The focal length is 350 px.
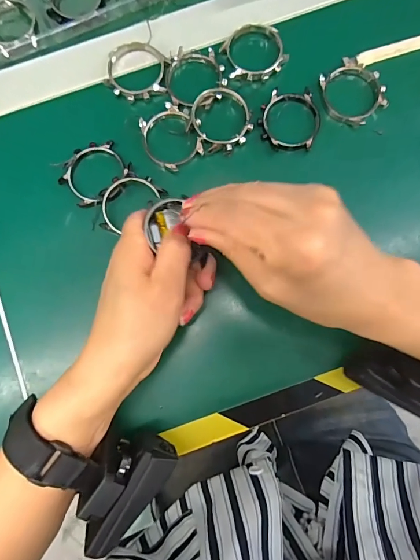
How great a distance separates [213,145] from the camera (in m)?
0.28

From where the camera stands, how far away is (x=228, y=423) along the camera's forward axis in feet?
0.85

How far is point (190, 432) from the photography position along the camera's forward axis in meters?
0.26

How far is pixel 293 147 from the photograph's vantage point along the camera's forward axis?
282mm

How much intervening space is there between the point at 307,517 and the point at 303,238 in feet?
0.89

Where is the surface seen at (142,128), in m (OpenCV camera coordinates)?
(-0.054, -0.122, 0.282)

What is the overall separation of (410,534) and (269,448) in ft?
0.54

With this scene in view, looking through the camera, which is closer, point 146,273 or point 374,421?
point 146,273

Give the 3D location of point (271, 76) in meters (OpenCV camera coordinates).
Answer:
(0.052, -0.171, 0.295)

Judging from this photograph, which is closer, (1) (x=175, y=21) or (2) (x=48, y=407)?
(2) (x=48, y=407)

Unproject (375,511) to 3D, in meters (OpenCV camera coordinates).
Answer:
(0.117, 0.164, 0.255)

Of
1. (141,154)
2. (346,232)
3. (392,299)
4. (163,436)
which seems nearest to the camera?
(346,232)

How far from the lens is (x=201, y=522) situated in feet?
0.88

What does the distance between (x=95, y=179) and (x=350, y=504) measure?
308mm

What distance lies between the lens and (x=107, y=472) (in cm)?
20.5

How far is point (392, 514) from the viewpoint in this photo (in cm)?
25.4

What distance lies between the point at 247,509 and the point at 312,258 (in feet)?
0.64

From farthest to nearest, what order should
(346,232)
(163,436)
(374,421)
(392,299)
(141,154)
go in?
(374,421), (141,154), (163,436), (392,299), (346,232)

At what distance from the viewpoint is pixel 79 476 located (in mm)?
208

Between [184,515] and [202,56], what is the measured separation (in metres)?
0.37

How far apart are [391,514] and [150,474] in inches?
6.94

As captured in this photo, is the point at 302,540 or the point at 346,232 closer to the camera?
the point at 346,232

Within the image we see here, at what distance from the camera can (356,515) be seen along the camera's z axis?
0.25 metres
